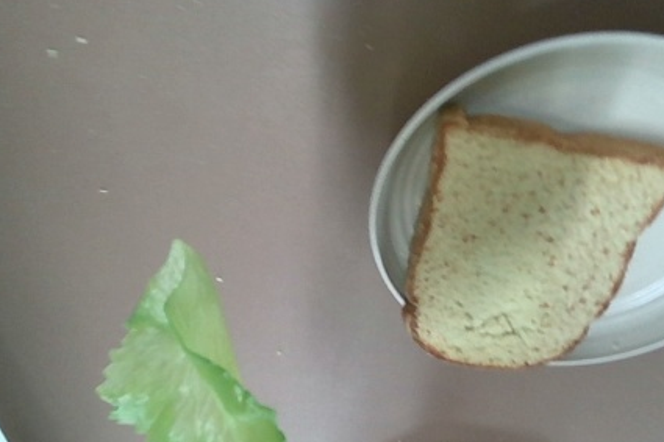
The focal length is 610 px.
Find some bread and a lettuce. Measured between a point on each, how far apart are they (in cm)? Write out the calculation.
Bread: pixel (535, 214), depth ≈ 28.4 cm
Lettuce: pixel (171, 386), depth ≈ 16.8 cm
Gap across the image ≈ 14.9 cm
Depth gap = 28.4 - 16.8 = 11.6 cm
Straight-line distance = √(gap across the image² + depth gap²) = √(14.9² + 11.6²) = 18.9 cm
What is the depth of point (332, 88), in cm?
28.7
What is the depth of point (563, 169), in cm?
26.9
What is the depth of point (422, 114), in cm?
25.7
